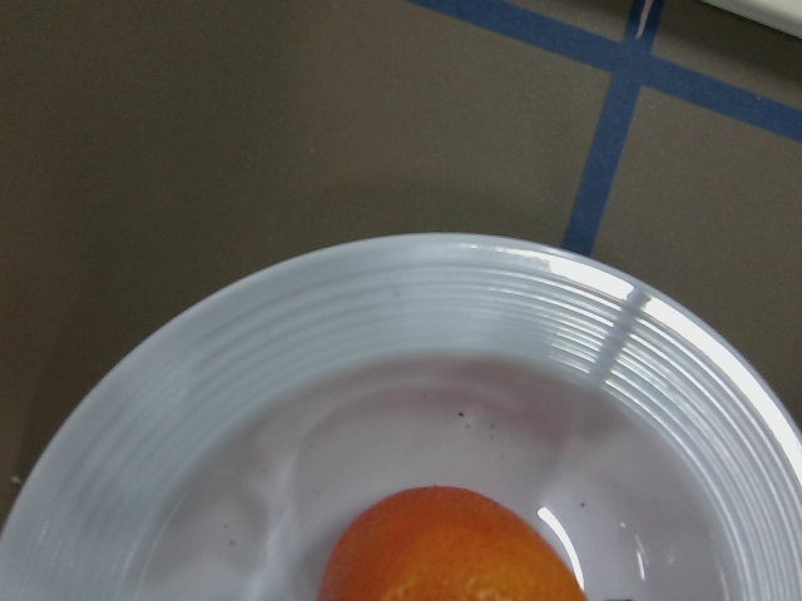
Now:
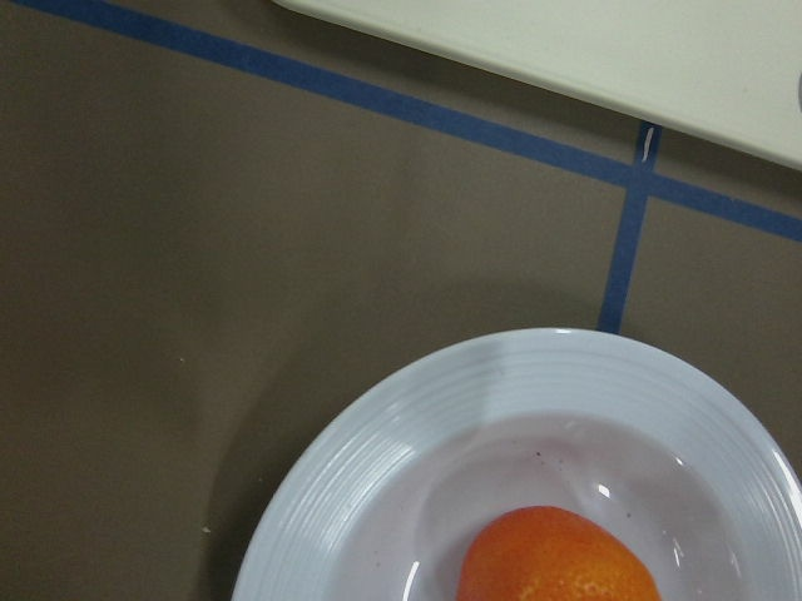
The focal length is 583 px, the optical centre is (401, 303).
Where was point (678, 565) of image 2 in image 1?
[642, 575]
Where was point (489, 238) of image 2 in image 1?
[419, 127]
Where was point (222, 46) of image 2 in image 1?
out of view
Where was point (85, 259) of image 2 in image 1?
out of view
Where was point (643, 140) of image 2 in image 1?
[639, 10]
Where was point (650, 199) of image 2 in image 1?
[644, 90]
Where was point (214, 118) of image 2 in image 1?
out of view
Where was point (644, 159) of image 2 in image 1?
[639, 35]
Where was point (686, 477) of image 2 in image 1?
[659, 458]
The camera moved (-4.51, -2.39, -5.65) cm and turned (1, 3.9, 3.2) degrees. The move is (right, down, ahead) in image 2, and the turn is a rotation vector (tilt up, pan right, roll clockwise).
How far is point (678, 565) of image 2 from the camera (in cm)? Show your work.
Same point in image 1: (642, 575)
Lens distortion: small
With the camera's turn undone = (642, 575) rotated by (-1, -3.9, -3.2) degrees = (613, 568)
Shift in x = 613 − 678 = -65 px
Pixels from centre = 613 − 401 = 212 px
Depth = (focal length × move right − pixels from centre × move ahead) / shift = (583 × (-4.51) − 212 × (-5.65)) / (-65) = (-2629.33 − (-1197.8)) / (-65) = -1431.53 / (-65) = 22.0 cm
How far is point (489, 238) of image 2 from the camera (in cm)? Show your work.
Same point in image 1: (419, 127)
Lens distortion: small
With the camera's turn undone = (419, 127) rotated by (-1, -3.9, -3.2) degrees = (370, 138)
Shift in x = 370 − 489 = -119 px
Pixels from centre = 370 − 401 = -31 px
Depth = (focal length × move right − pixels from centre × move ahead) / shift = (583 × (-4.51) − (-31) × (-5.65)) / (-119) = (-2629.33 − 175.15) / (-119) = -2804.48 / (-119) = 23.6 cm
